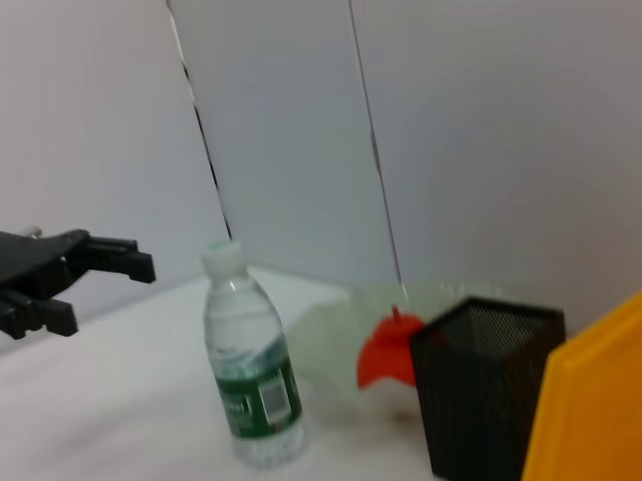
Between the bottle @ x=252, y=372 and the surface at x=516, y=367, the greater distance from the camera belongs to the bottle @ x=252, y=372.
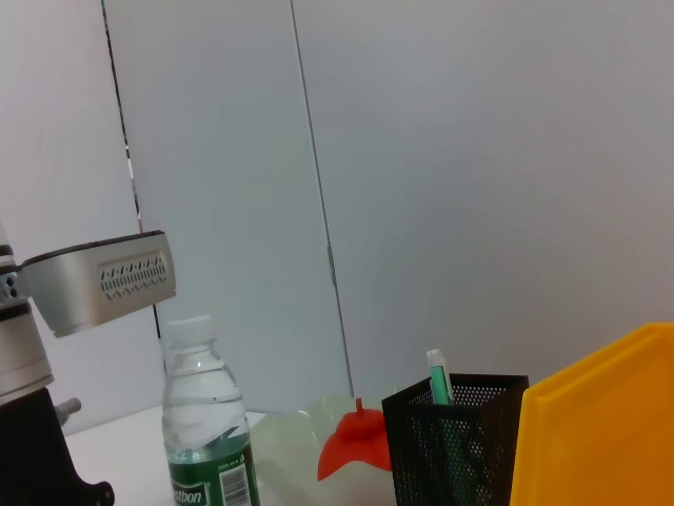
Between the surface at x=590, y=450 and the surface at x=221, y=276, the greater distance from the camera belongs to the surface at x=221, y=276.
